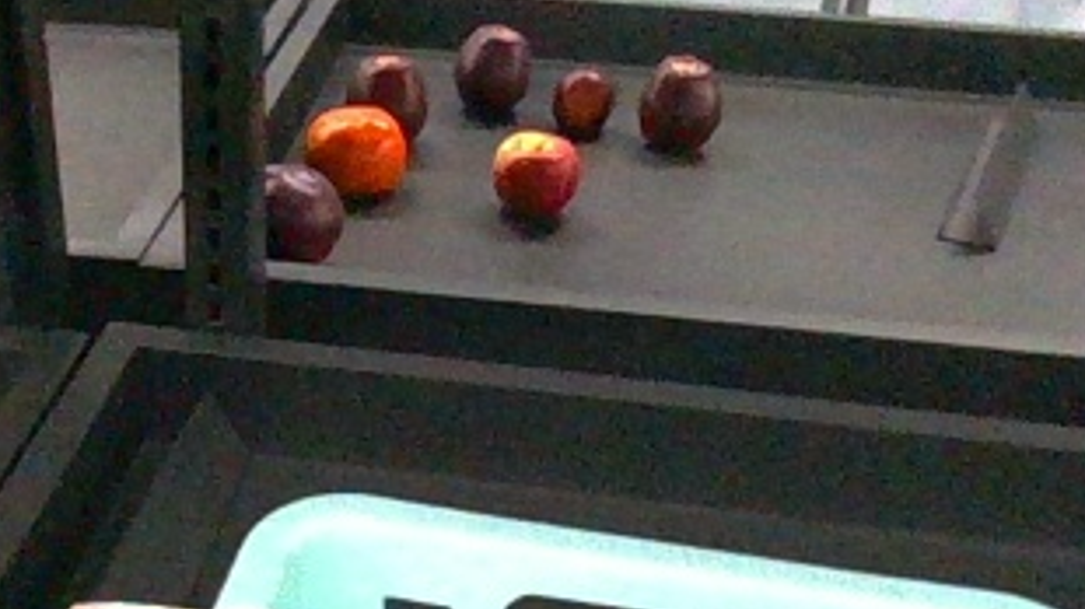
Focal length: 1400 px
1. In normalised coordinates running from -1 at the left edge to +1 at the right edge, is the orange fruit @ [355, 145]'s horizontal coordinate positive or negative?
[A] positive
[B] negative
[B] negative
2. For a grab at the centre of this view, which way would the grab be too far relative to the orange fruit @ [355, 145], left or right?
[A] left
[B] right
[B] right
